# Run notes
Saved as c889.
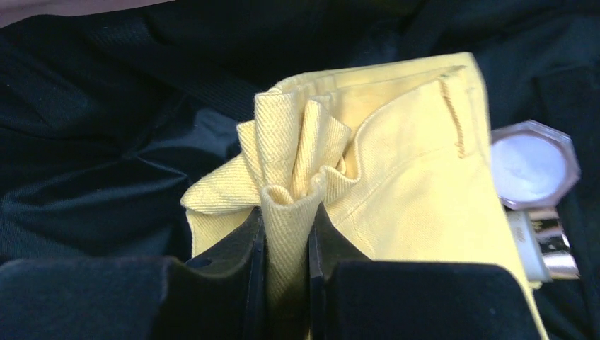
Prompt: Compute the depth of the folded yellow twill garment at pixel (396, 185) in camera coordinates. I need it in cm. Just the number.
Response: 19.2

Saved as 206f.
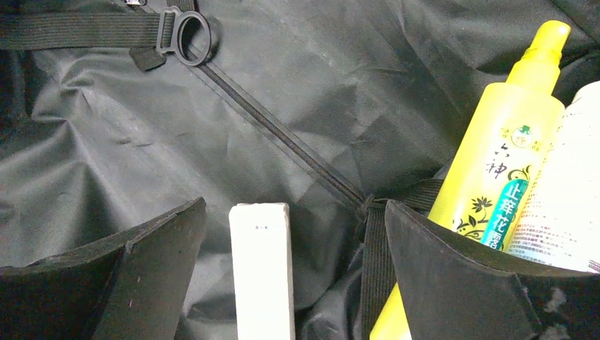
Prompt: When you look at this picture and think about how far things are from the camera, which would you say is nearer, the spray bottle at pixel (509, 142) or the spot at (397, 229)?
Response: spot at (397, 229)

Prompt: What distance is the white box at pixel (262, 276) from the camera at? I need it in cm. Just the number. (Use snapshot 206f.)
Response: 18.8

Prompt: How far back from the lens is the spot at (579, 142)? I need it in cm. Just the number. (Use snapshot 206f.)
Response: 16.2

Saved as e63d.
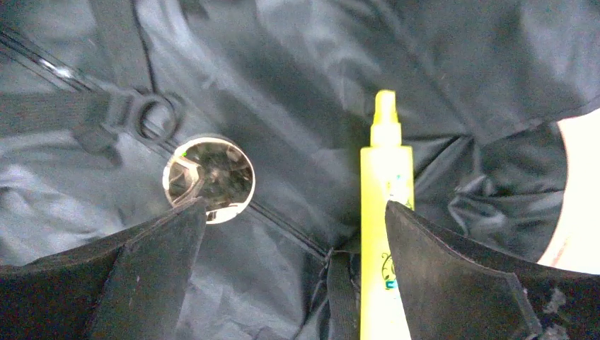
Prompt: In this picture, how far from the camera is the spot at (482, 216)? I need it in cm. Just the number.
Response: 28.9

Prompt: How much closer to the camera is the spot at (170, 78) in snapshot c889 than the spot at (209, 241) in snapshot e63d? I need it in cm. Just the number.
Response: 8.3

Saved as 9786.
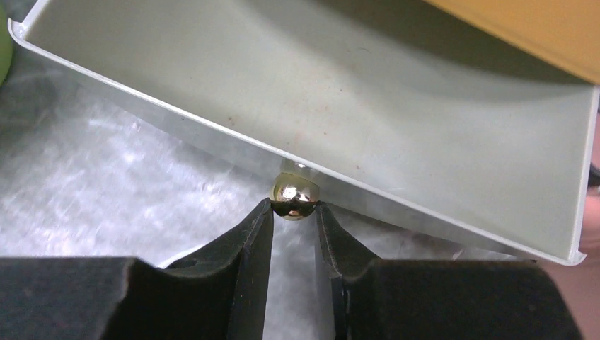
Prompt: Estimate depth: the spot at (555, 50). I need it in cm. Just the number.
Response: 12.3

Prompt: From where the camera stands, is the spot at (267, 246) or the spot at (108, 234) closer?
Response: spot at (267, 246)

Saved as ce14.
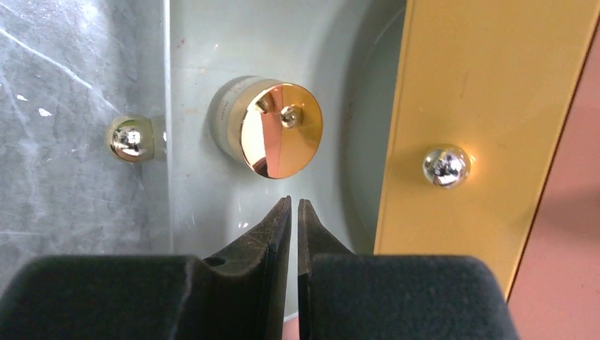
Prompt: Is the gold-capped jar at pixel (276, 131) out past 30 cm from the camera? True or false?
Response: False.

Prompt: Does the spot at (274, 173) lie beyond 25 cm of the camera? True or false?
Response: False.

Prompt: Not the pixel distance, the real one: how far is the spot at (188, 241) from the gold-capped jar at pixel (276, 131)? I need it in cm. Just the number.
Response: 9.6

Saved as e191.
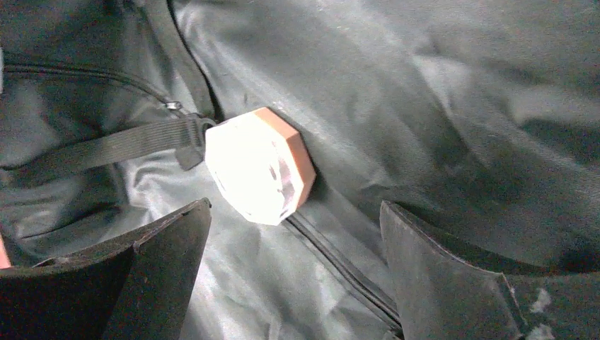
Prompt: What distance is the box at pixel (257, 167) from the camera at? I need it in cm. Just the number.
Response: 17.0

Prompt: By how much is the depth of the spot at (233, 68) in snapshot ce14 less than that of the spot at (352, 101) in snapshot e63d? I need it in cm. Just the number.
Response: 5.6

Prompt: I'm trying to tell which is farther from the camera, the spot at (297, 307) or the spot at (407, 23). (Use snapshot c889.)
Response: spot at (407, 23)

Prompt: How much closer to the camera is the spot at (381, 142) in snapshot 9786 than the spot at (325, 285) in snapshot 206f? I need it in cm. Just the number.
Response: 3.5

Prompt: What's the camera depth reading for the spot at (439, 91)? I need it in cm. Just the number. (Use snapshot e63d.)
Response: 24.4

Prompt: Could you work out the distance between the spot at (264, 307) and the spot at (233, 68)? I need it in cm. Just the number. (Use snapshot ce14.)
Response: 16.5

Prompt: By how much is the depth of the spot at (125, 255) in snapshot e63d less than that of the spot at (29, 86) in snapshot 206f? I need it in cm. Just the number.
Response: 15.3

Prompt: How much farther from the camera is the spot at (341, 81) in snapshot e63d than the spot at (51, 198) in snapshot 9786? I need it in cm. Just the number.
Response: 6.8

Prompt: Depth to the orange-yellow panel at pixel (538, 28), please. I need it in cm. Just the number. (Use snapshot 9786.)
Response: 12.0

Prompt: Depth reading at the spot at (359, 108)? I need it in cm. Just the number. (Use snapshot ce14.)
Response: 26.5

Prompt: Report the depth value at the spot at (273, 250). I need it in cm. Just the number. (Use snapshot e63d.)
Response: 25.7

